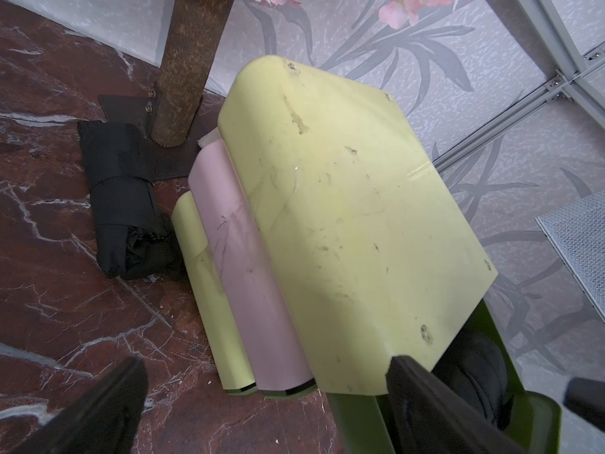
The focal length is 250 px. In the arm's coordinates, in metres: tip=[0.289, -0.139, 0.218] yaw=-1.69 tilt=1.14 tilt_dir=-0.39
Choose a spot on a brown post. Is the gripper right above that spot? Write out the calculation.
Brown post: pixel (183, 58)
Where the gripper would land: (157, 395)
Gap right in the picture ≈ -0.065 m (measured parallel to the ground, though from here the point appears right of the landing spot)
Gap up in the picture ≈ 0.283 m
Picture right, in the arm's axes = (cos(yaw), sin(yaw)) = (cos(-1.69), sin(-1.69)) = (-0.119, -0.993)
Picture up, in the arm's axes = (-sin(yaw), cos(yaw)) = (0.993, -0.119)
Move = gap right × picture right + gap up × picture up = -0.065 × (-0.119, -0.993) + 0.283 × (0.993, -0.119) = (0.289, 0.031) m
New position = tip + move = (0.289, -0.139) + (0.289, 0.031) = (0.578, -0.108) m
Length of the move = √(0.289² + 0.031²) = 0.291 m
Lined up (within 0.02 m)? 0.291 ≥ 0.02, so no
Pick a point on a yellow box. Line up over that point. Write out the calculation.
Yellow box: pixel (336, 196)
Where the gripper would land: (157, 395)
Gap right in the picture ≈ 0.031 m
Gap up in the picture ≈ 0.076 m
Picture right, in the arm's axes = (cos(yaw), sin(yaw)) = (cos(-1.69), sin(-1.69)) = (-0.119, -0.993)
Picture up, in the arm's axes = (-sin(yaw), cos(yaw)) = (0.993, -0.119)
Move = gap right × picture right + gap up × picture up = 0.031 × (-0.119, -0.993) + 0.076 × (0.993, -0.119) = (0.072, -0.040) m
New position = tip + move = (0.289, -0.139) + (0.072, -0.040) = (0.361, -0.179) m
Length of the move = √(0.072² + (-0.040)²) = 0.082 m
Lined up to begin with (within 0.02 m)? 0.082 ≥ 0.02, so no
